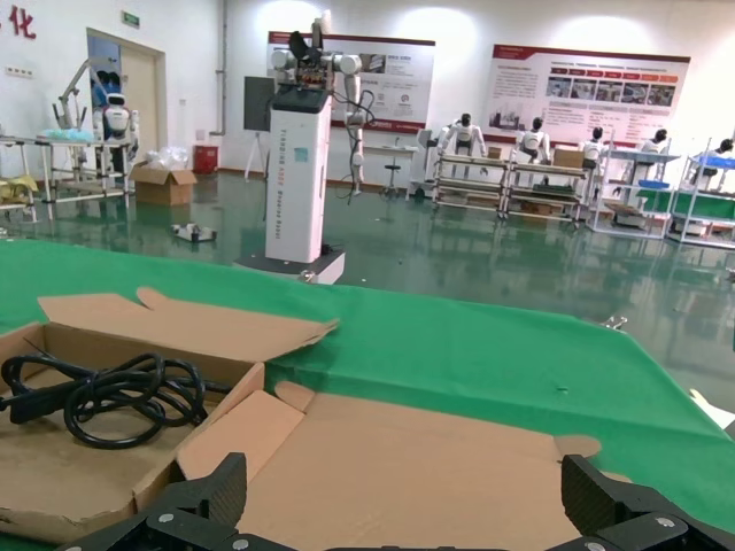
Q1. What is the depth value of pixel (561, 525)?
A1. 0.325m.

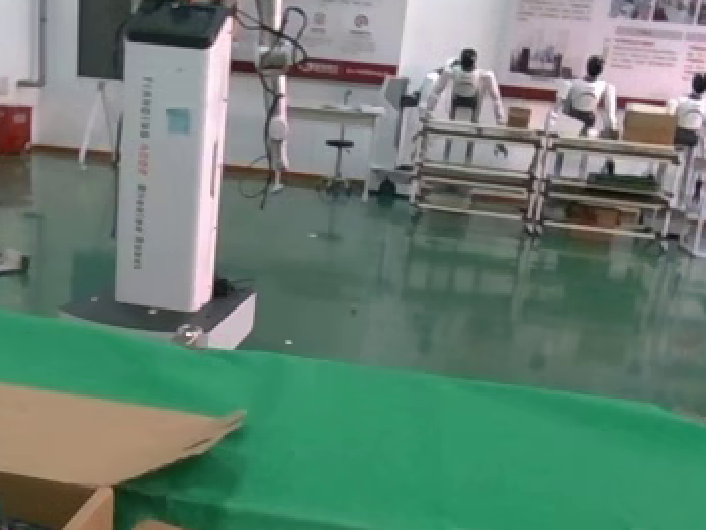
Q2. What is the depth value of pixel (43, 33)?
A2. 6.795m.

